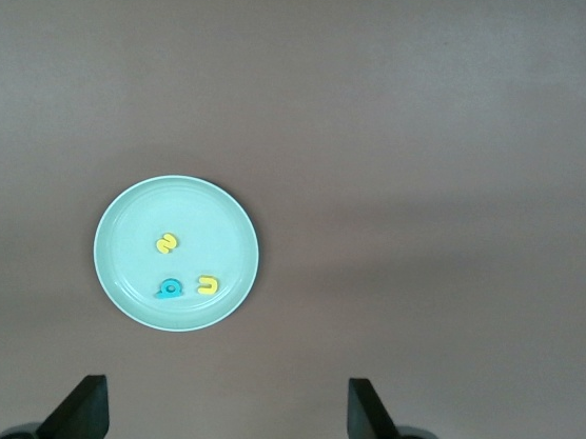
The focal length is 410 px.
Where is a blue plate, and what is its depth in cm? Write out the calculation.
Position in the image: (177, 244)
Opposite edges: (94, 253), (257, 253)
Size in the image = 257 - 94 = 163 px
Real size: about 19.7 cm
Depth = focal length * real size / size in the image = 410 * 19.7 / 163 = 49.6 cm
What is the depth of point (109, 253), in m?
0.502
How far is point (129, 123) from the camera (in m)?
0.478
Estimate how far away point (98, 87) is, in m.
0.466
